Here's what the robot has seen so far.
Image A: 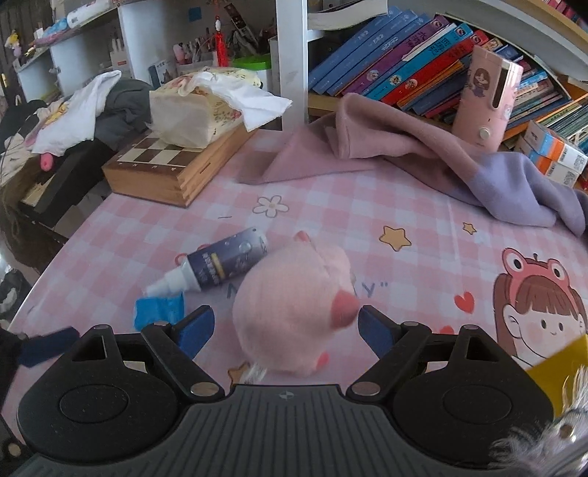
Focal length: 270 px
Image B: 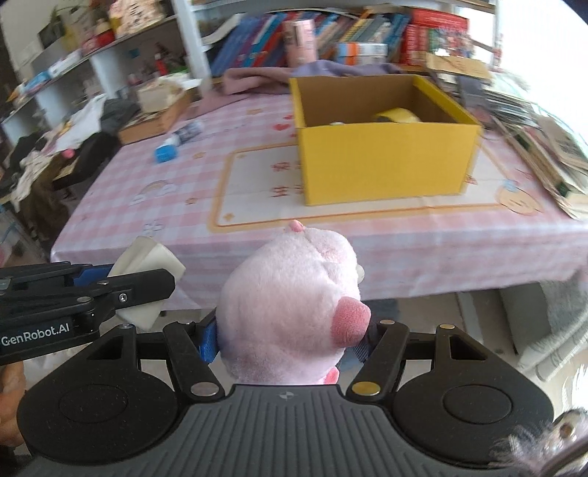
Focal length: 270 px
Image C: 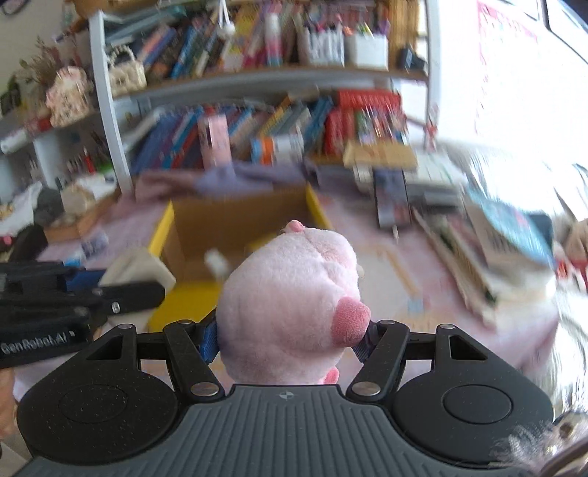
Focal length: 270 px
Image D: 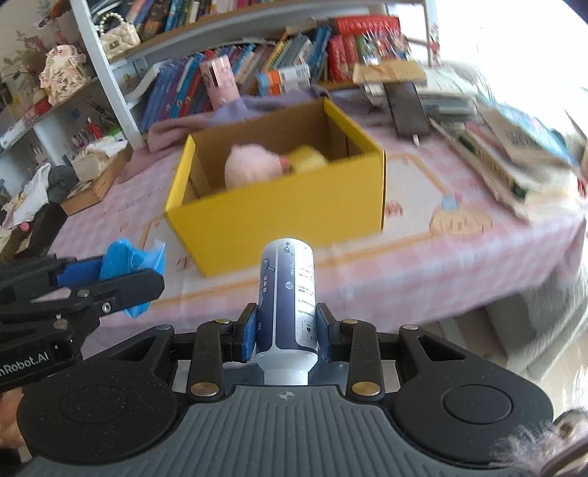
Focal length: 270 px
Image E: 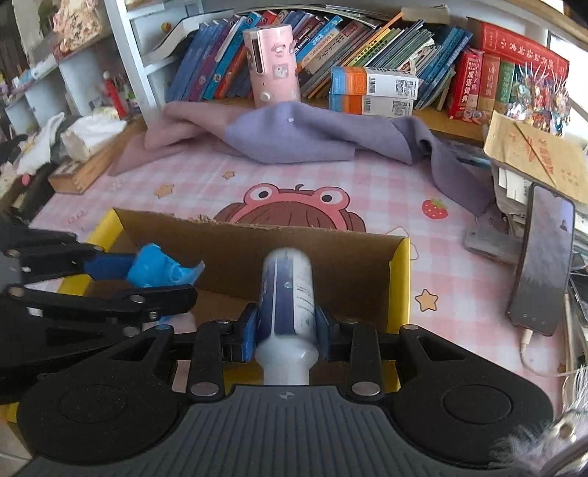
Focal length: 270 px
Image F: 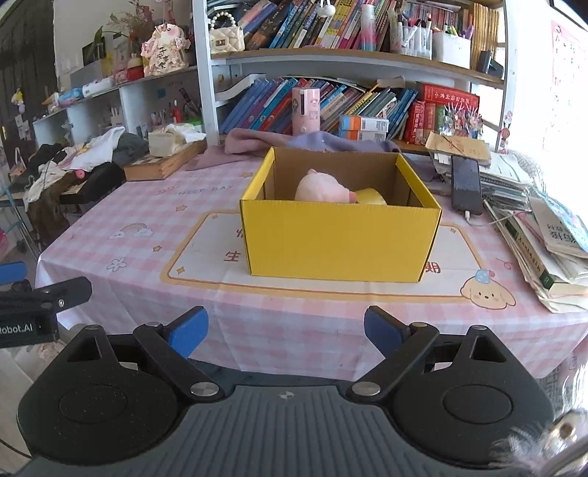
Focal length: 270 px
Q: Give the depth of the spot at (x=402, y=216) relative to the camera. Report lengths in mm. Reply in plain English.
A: The camera is 296 mm from the spot at (x=402, y=216).
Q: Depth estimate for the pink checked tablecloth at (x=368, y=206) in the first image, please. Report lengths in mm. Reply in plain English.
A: Its depth is about 308 mm.
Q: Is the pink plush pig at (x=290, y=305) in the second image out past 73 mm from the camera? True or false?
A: true
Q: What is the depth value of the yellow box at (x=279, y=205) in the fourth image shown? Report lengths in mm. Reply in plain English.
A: 288 mm from the camera.
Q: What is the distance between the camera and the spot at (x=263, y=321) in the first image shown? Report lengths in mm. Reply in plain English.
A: That's 152 mm.
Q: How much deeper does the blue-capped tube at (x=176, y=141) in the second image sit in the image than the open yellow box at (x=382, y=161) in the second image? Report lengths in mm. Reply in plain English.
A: Roughly 229 mm farther from the camera.
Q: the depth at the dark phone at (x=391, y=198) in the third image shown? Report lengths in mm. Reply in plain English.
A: Roughly 552 mm from the viewpoint.
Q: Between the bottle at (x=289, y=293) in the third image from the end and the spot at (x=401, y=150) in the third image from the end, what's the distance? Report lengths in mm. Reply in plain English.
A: That's roughly 459 mm.
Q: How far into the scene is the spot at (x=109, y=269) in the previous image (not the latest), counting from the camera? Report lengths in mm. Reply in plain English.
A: Around 147 mm.
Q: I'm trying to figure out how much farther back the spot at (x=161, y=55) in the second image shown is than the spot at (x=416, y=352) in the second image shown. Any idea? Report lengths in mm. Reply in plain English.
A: Just about 701 mm.
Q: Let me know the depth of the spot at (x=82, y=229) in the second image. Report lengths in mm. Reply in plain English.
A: It's 431 mm away.
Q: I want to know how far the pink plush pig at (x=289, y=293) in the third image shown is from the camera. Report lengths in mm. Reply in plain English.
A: Approximately 101 mm.
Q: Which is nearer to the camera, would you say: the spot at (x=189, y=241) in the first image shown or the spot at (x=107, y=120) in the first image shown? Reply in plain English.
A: Closer: the spot at (x=189, y=241) in the first image shown
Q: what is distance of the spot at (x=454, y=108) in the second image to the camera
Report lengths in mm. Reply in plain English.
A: The camera is 308 mm from the spot at (x=454, y=108) in the second image.
